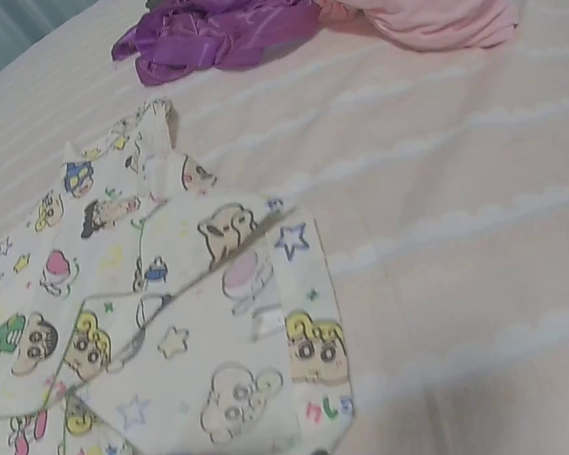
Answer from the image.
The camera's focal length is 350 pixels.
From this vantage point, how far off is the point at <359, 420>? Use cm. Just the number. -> 16.3
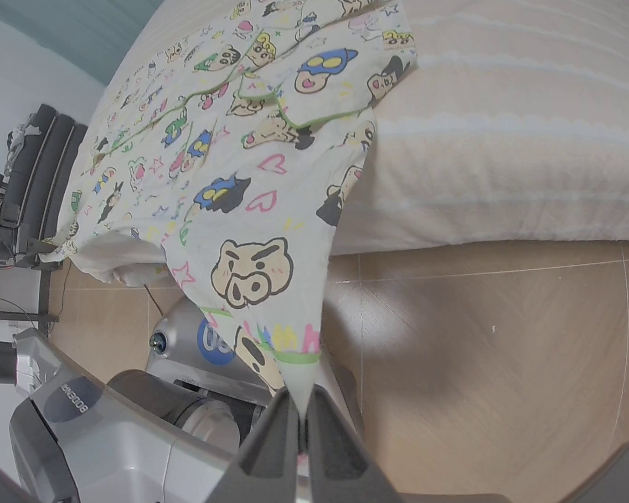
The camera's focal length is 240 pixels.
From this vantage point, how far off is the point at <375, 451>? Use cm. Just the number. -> 46.6
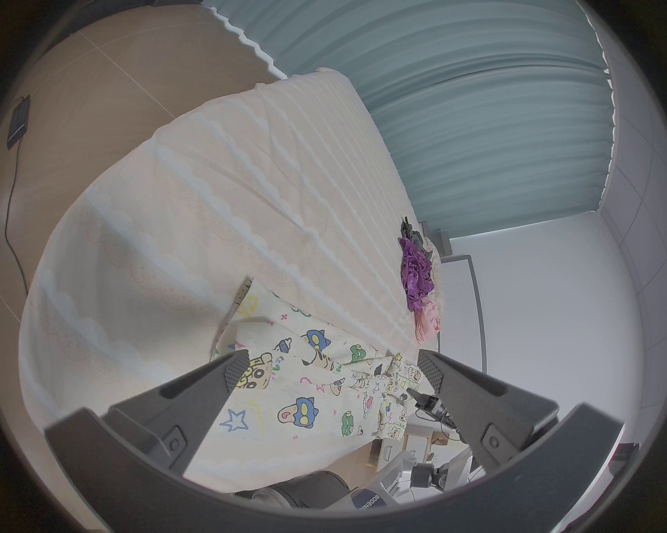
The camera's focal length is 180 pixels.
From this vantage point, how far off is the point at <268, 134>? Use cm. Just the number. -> 22.9
